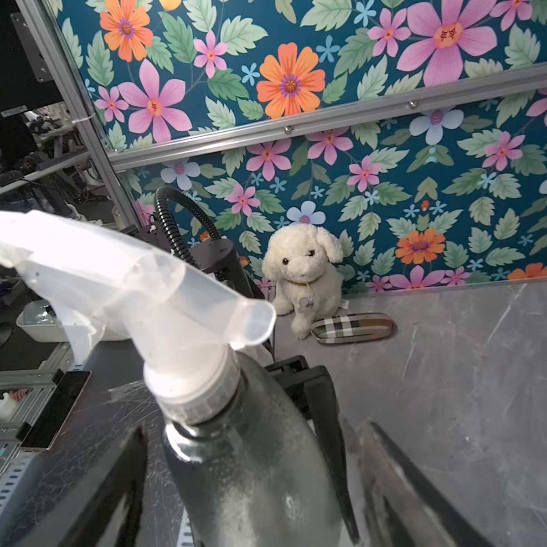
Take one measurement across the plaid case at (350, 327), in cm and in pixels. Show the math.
True size ≈ 16.6 cm
Endpoints: (312, 332), (394, 323)
Size in pixels = √((394 − 312)² + (332 − 323)²) = 82 px
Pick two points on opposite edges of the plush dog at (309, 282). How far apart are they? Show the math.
True size ≈ 20.7 cm
Endpoints: (290, 225), (321, 318)
Size in pixels = √((321 − 290)² + (318 − 225)²) = 98 px
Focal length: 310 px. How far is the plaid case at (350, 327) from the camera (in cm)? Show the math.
Depth = focal length × true size ÷ size in pixels = 310 × 16.6 ÷ 82 = 62.8 cm
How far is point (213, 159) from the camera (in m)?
0.628
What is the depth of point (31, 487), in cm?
56.1
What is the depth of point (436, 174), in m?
0.599
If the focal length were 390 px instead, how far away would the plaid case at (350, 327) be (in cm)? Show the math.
Depth = focal length × true size ÷ size in pixels = 390 × 16.6 ÷ 82 = 79.0 cm
